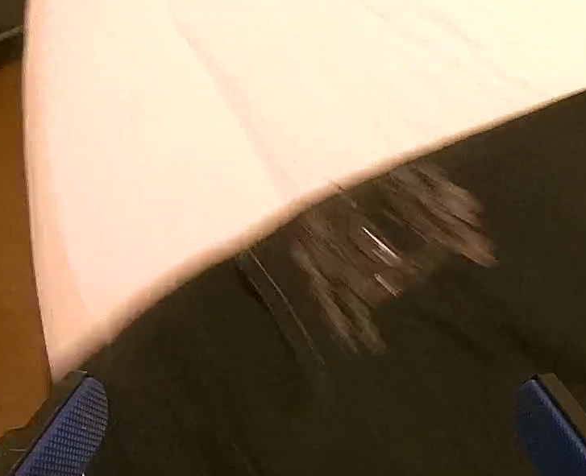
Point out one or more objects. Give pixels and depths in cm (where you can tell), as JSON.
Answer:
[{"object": "bed", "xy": [326, 22]}, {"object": "pants", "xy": [488, 441], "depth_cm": 19.6}]

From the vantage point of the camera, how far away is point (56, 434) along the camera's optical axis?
8.6 cm

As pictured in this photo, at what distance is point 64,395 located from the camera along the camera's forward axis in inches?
3.76

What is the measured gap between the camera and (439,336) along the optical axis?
224 mm

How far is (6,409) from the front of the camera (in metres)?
0.715

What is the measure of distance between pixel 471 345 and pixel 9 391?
0.800 metres

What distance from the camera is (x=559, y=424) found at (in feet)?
0.276

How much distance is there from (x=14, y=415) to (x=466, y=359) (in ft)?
2.564

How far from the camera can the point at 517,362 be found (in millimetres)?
212

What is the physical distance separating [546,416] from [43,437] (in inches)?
3.96

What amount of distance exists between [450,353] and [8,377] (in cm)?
80.1

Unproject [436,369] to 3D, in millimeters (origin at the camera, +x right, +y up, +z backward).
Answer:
(65, -60, -215)

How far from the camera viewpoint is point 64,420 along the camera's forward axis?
0.295 ft

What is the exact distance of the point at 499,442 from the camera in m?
0.195

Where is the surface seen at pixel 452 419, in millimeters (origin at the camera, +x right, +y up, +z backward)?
(70, -80, -202)
